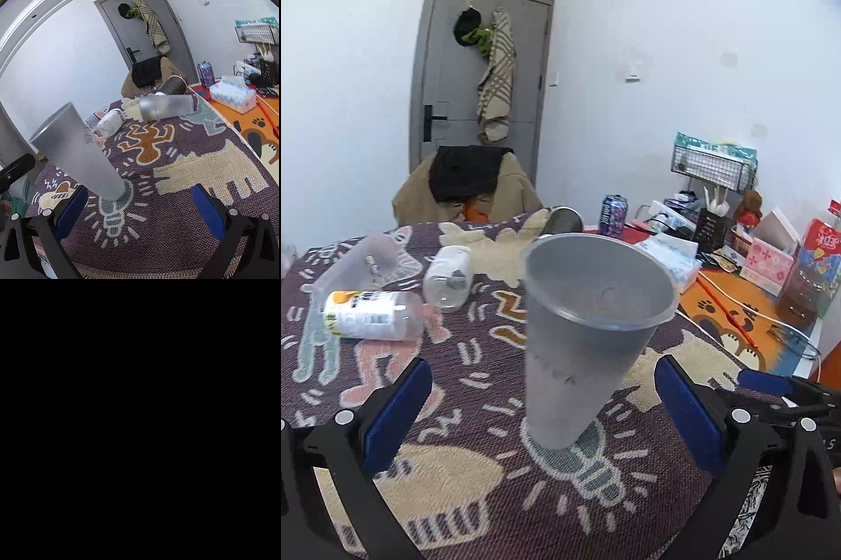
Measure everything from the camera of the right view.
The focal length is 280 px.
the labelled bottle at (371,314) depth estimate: 26.9 centimetres
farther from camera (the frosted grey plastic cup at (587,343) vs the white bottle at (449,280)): The white bottle
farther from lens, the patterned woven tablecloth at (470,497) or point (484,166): Point (484,166)
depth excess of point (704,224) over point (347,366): 47.9 centimetres
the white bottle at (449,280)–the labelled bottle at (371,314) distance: 11.8 centimetres
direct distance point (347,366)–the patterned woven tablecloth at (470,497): 21.6 centimetres
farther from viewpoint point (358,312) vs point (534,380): Point (358,312)
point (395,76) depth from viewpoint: 107.2 centimetres
